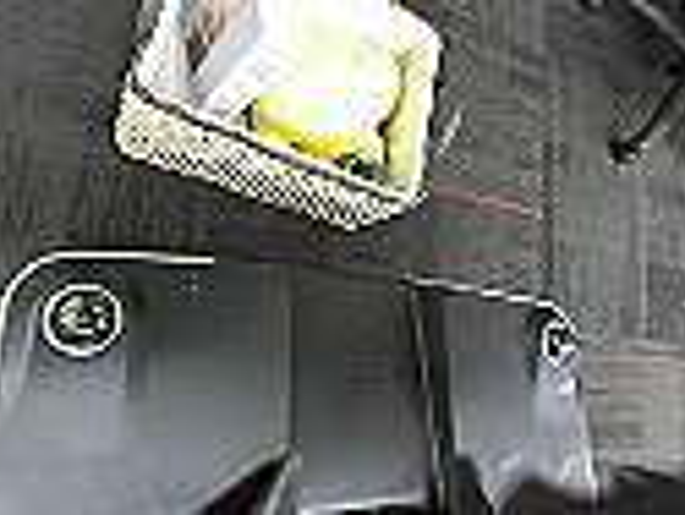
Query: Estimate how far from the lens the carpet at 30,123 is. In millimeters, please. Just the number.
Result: 623
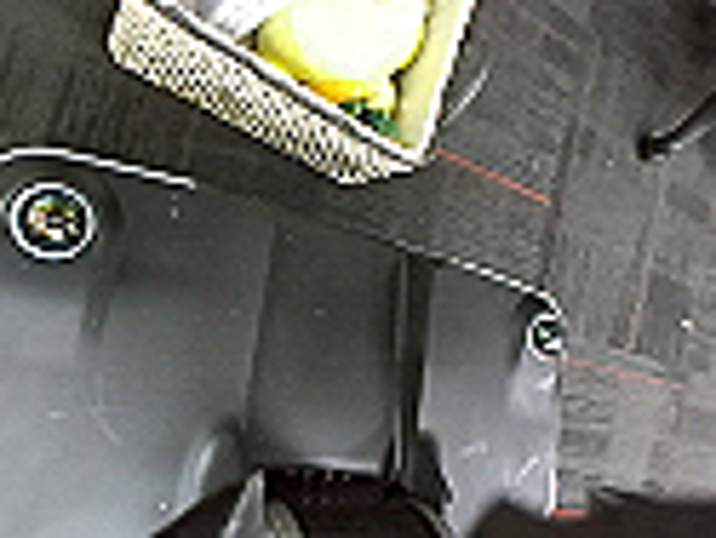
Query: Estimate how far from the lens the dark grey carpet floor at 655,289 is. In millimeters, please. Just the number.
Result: 1278
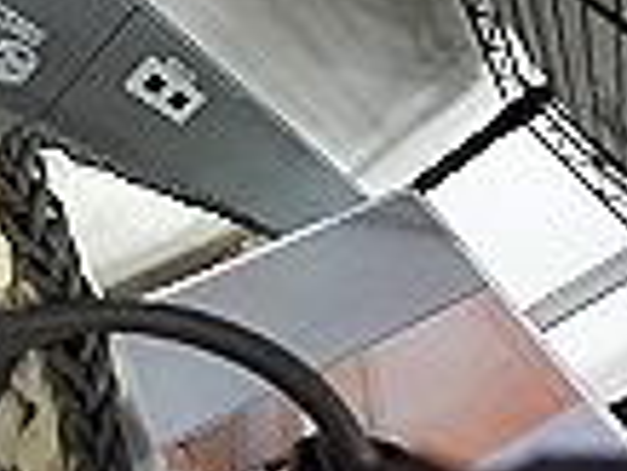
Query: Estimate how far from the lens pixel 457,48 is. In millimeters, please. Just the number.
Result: 626
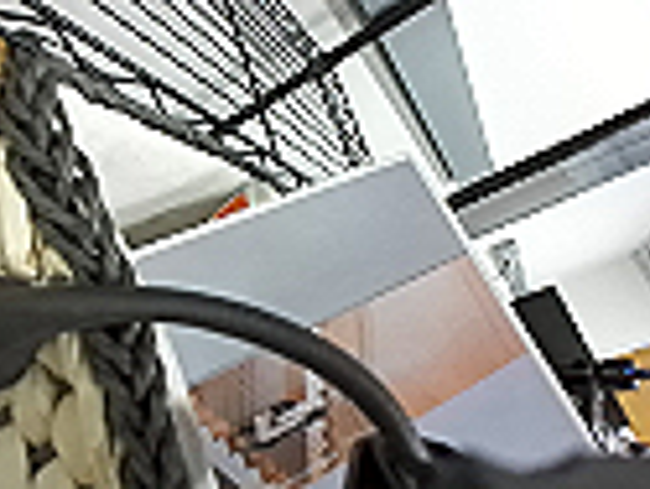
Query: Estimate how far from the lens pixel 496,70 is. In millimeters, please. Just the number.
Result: 1020
